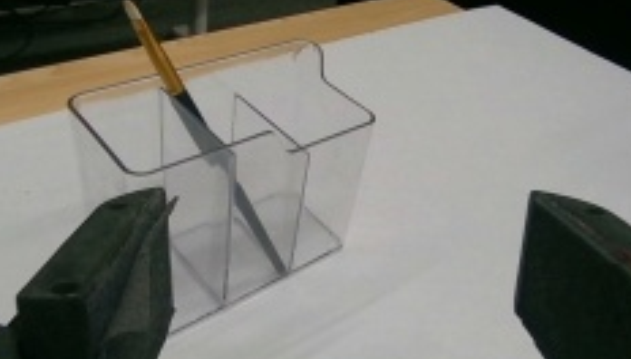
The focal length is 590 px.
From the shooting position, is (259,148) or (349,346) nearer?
(259,148)

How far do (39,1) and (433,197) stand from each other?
2.05 meters

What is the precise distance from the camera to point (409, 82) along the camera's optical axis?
1.680ft

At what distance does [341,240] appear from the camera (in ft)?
1.10

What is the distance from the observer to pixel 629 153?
0.47m

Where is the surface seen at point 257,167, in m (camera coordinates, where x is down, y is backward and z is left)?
(-0.005, -0.243, 0.024)

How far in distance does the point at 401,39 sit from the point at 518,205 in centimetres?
24.4

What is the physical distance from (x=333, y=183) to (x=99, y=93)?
11.5 cm

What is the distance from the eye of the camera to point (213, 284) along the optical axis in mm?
272

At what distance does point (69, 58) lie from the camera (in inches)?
72.43

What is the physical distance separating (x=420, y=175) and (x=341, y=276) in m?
0.12

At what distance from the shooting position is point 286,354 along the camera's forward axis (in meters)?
0.28

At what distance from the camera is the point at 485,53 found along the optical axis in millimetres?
582

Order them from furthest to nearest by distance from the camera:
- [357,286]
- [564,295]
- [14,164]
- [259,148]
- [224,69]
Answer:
[14,164], [357,286], [224,69], [259,148], [564,295]

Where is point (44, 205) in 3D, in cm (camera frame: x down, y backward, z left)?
(1.5, -33.0, 15.5)

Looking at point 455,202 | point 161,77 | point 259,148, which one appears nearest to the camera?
point 259,148

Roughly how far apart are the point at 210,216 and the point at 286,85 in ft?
0.33

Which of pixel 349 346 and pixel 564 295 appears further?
pixel 349 346

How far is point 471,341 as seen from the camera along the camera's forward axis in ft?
0.98

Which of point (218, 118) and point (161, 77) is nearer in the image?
point (161, 77)

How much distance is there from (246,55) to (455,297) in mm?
168

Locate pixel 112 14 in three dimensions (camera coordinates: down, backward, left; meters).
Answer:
(-0.594, -2.125, 0.734)

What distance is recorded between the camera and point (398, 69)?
53.1cm
